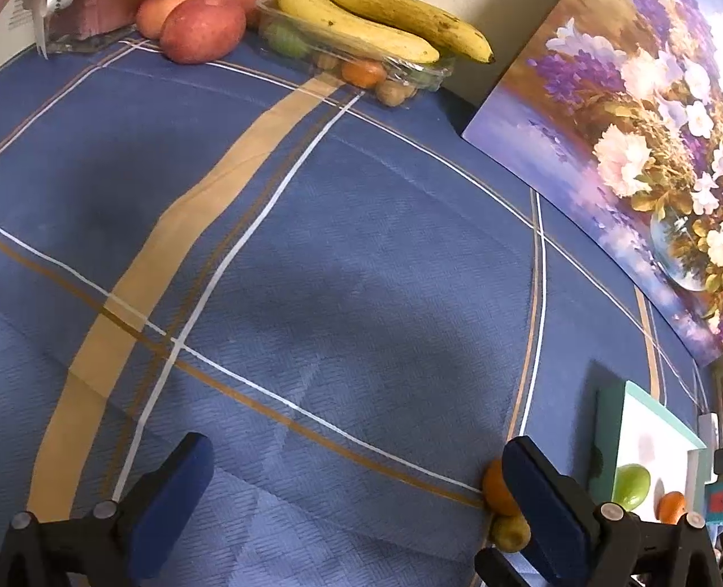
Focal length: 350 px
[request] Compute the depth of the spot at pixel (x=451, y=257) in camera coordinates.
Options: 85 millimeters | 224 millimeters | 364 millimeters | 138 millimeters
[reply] 224 millimeters
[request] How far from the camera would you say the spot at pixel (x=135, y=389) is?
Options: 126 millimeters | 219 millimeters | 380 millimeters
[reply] 126 millimeters
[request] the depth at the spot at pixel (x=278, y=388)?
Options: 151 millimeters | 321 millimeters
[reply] 151 millimeters
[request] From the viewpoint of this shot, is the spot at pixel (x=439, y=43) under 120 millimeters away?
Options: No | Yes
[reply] No
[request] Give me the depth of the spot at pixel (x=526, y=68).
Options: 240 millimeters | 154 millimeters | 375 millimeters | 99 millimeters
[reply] 240 millimeters
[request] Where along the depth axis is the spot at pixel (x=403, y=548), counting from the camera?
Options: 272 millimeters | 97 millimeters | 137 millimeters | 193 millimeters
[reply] 137 millimeters
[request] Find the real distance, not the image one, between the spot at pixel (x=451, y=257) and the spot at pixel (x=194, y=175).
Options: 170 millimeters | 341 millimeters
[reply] 170 millimeters
